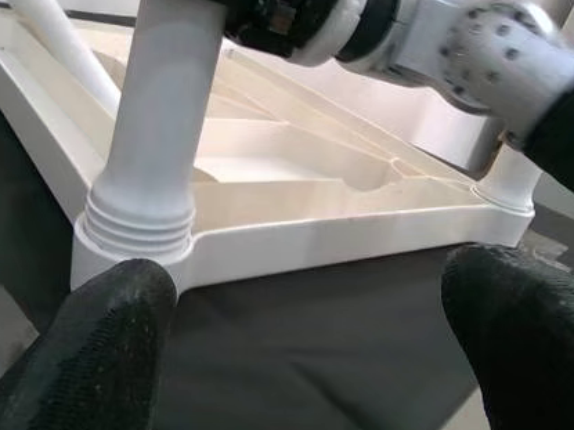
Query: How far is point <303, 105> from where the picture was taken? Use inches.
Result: about 24.0 inches
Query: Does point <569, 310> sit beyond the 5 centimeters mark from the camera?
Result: yes
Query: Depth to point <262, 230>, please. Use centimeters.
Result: about 32.3 centimeters
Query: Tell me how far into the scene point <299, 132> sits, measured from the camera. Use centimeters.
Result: about 53.2 centimeters
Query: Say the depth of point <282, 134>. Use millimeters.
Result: about 529 millimeters
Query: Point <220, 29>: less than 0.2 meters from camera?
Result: no
